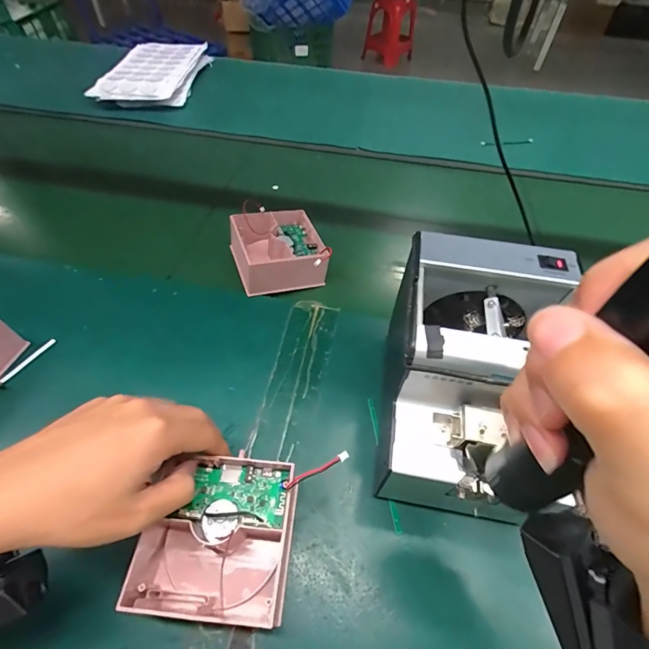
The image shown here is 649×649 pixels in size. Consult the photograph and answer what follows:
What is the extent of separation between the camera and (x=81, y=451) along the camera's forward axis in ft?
0.720

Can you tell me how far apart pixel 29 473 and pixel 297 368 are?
23.3 cm

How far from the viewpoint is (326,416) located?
1.199 ft

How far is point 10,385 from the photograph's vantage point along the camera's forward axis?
369 millimetres

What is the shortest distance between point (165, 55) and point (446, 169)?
76.7 centimetres

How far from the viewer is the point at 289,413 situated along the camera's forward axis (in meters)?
0.361

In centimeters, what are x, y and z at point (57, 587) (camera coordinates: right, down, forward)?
(-20.2, 19.9, 27.9)

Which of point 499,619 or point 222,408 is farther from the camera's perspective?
point 222,408

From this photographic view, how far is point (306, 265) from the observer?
440 mm

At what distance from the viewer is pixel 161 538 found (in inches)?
11.52

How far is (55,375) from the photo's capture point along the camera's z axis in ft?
1.306

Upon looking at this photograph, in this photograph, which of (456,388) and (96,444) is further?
(456,388)

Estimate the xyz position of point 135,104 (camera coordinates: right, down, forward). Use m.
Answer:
(-0.376, -0.437, 0.734)

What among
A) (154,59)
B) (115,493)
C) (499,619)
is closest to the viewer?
(115,493)

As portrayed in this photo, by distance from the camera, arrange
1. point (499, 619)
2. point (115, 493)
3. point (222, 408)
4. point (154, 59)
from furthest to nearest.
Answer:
point (154, 59) → point (222, 408) → point (499, 619) → point (115, 493)

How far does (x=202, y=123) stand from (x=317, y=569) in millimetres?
898

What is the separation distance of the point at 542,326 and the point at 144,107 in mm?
882

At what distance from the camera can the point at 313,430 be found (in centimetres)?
35.6

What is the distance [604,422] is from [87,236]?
2.651ft

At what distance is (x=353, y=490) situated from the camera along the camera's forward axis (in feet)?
1.072

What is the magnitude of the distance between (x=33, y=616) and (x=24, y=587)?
3.55 inches

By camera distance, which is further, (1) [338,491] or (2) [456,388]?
(1) [338,491]

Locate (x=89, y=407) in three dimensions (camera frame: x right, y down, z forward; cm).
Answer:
(-15.9, 5.6, 25.0)
